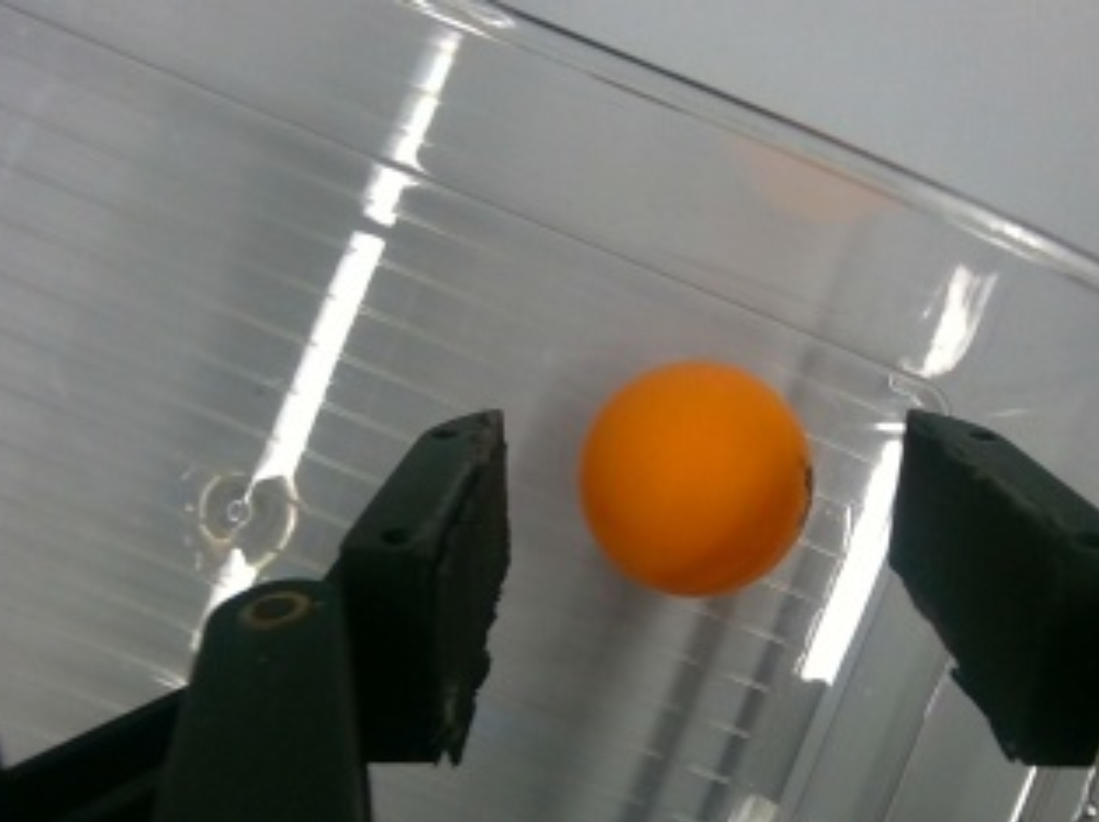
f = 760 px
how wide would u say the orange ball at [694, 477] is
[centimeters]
3.9
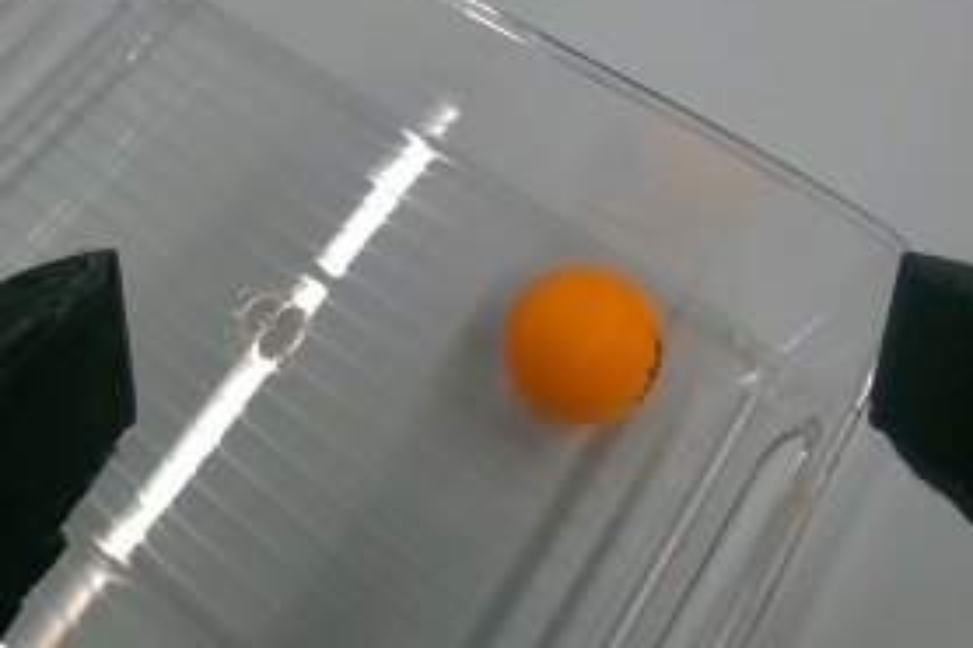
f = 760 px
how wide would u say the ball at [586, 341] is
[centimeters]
3.8
